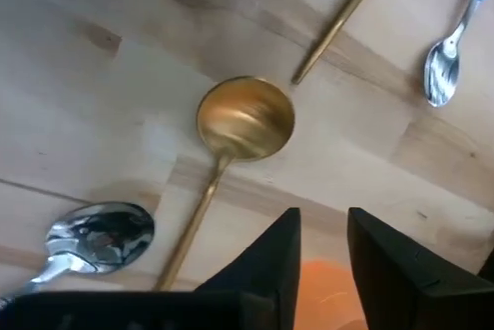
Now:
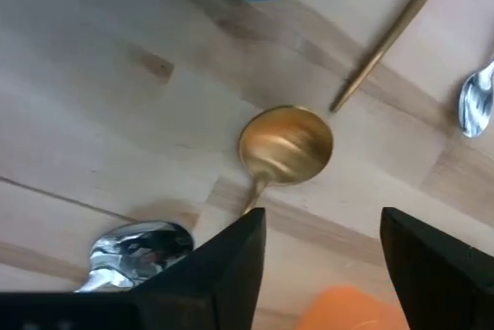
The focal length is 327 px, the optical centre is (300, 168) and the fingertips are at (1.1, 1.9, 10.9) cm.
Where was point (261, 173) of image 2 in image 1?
[222, 149]
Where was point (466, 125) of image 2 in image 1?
[432, 94]
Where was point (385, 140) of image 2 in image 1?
[351, 111]
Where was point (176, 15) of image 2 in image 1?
out of view
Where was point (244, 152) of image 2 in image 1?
[202, 128]
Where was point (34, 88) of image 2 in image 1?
out of view
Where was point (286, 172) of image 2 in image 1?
[249, 147]
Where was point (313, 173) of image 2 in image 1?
[277, 148]
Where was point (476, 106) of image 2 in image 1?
[441, 75]
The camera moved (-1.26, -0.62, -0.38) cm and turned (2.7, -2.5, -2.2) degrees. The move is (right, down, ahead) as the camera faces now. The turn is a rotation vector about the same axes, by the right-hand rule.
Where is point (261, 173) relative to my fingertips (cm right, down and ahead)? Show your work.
In image 1: (222, 149)
Lens distortion: small
With the camera's turn undone = (222, 149) rotated by (-2.7, 2.5, 2.2) degrees = (238, 162)
Shift in x = 238 − 261 = -23 px
Pixels from centre = 238 − 300 = -62 px
Depth = (focal length × move right − pixels from centre × move ahead) / shift = (327 × (-1.26) − (-62) × (-0.38)) / (-23) = (-412.02 − 23.56) / (-23) = -435.58 / (-23) = 18.9 cm
Right of the camera = (x − centre x) × depth / focal length = (261 − 300) × 18.9 / 327 = -2.3 cm
Down from the camera = (y − centre y) × depth / focal length = (173 − 168) × 18.9 / 327 = 0.3 cm
Offset = (right, down, depth) − fingertips = (-2.3, 0.3, 18.9) − (1.1, 1.9, 10.9) = (-3.4, -1.6, 8.0) cm
Between the fingers? no
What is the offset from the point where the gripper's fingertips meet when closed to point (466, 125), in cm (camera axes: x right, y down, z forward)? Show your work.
In image 1: (432, 94)
Lens distortion: small
With the camera's turn undone = (432, 94) rotated by (-2.7, 2.5, 2.2) degrees = (450, 114)
Shift in x = 450 − 466 = -16 px
Pixels from centre = 450 − 300 = 150 px
Depth = (focal length × move right − pixels from centre × move ahead) / shift = (327 × (-1.26) − 150 × (-0.38)) / (-16) = (-412.02 − (-57)) / (-16) = -355.02 / (-16) = 22.2 cm
Right of the camera = (x − centre x) × depth / focal length = (466 − 300) × 22.2 / 327 = 11.3 cm
Down from the camera = (y − centre y) × depth / focal length = (125 − 168) × 22.2 / 327 = -2.9 cm
Offset = (right, down, depth) − fingertips = (11.3, -2.9, 22.2) − (1.1, 1.9, 10.9) = (10.2, -4.8, 11.3) cm
Between the fingers? no
